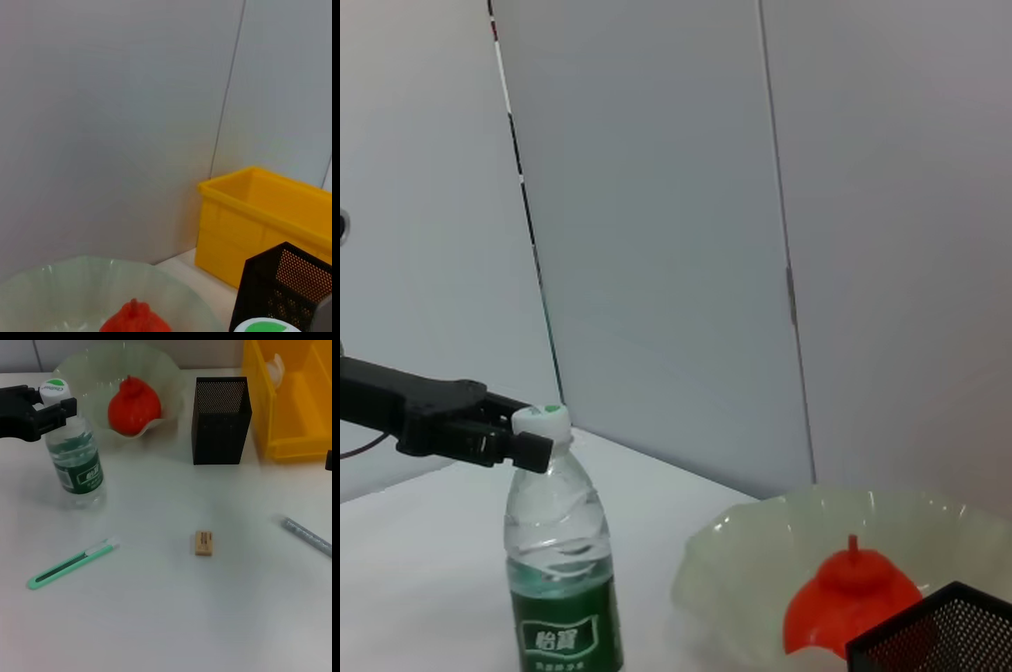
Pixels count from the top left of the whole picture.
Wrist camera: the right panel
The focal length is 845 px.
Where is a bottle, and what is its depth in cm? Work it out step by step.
Pixel: (561, 558)
Opposite edges: (504, 547), (609, 535)
Apparent size = √((609 - 504)² + (547 - 535)²) = 106 px
Real size ≈ 5.7 cm
Distance = focal length × real size / apparent size = 845 × 5.7 / 106 = 45.4 cm
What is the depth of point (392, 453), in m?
0.96
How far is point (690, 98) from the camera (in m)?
0.72
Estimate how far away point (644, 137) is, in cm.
78.7
